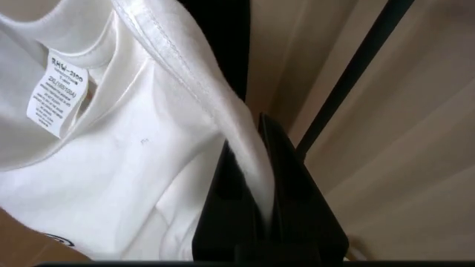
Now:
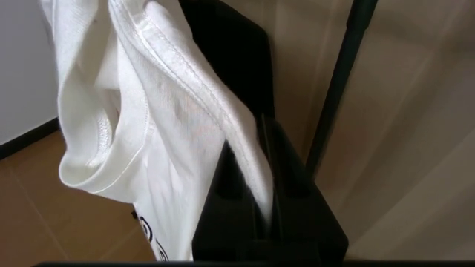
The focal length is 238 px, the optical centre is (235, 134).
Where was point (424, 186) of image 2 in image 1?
[383, 152]
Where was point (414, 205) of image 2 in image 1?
[371, 169]
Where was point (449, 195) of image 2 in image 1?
[403, 159]
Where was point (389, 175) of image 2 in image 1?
[354, 143]
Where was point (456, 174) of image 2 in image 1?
[414, 141]
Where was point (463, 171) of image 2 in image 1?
[420, 139]
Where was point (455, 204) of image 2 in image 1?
[405, 166]
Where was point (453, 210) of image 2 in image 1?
[402, 171]
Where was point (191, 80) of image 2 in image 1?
moved
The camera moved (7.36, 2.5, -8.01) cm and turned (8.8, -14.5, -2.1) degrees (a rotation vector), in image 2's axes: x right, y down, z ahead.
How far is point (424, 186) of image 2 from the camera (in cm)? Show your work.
In image 1: (383, 152)
Lens distortion: small
Corrected for the turn = (383, 152) rotated by (-8.8, 14.5, 2.1) degrees = (490, 207)
Parallax in x = 490 - 424 = 66 px
Pixels from centre = 490 - 235 = 255 px
Depth = (focal length * move right - pixels from centre * move ahead) / parallax = (238 * 7.36 - 255 * (-8.01)) / 66 = (1751.68 - (-2042.55)) / 66 = 3794.23 / 66 = 57.5 cm
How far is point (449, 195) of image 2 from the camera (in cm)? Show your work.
In image 1: (403, 159)
Lens distortion: too large to triangulate
Depth by eye ~ 55.7 cm
